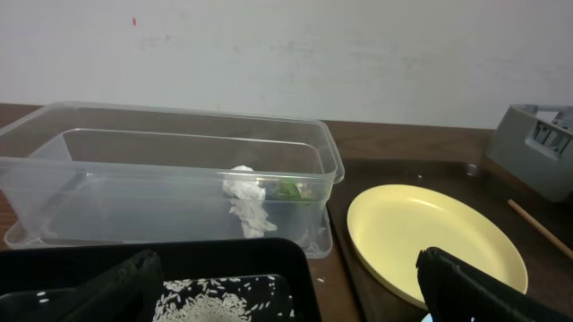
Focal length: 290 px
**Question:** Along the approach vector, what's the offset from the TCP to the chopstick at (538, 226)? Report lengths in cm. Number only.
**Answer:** 23.0

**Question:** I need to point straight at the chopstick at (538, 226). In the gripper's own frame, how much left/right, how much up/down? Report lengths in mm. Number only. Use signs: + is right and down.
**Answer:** +326, +170

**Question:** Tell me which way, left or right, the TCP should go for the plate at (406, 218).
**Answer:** right

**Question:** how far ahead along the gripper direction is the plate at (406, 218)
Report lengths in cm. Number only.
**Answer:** 22.6

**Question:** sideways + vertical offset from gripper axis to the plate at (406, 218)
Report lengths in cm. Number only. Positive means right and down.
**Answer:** +14.9, +15.4

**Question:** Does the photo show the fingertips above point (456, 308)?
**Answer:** yes

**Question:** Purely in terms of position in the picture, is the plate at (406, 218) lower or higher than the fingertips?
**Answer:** higher

